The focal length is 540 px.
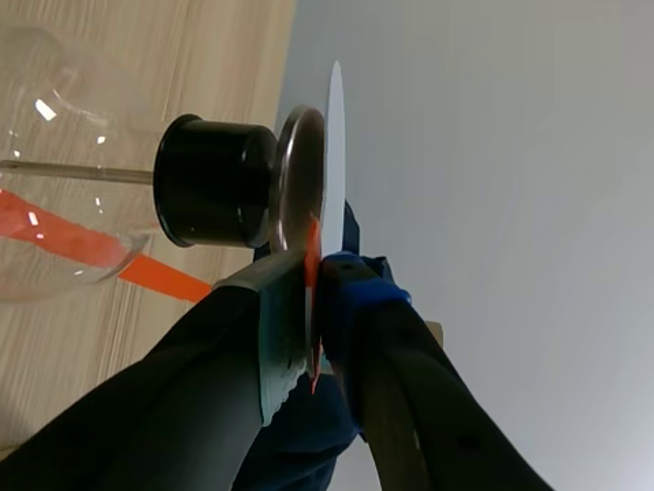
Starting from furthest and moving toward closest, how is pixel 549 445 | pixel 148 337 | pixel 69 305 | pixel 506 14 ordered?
pixel 549 445 > pixel 506 14 > pixel 148 337 > pixel 69 305

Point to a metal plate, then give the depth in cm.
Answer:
(297,188), 14.5 cm

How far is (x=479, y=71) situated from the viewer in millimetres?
901

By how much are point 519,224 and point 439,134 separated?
0.231m

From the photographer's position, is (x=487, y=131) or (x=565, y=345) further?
(x=565, y=345)

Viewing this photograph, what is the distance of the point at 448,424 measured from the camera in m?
0.068

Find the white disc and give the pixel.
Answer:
(334,140)

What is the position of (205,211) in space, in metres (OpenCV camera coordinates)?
(-0.033, -0.009, 0.151)

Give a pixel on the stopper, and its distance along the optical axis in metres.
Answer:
(211, 182), 0.148 metres

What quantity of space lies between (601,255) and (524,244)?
0.482 feet

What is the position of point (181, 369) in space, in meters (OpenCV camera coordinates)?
(-0.021, 0.018, 0.078)

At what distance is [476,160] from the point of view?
3.160 ft

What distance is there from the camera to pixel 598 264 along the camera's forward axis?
3.257 ft

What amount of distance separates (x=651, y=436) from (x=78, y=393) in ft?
4.085

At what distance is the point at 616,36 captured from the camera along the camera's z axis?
2.742ft

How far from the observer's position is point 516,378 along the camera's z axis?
44.53 inches

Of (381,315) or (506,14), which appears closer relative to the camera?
(381,315)

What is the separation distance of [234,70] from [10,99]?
24.6 cm

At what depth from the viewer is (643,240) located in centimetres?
95.6

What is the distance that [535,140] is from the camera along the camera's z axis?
929 millimetres
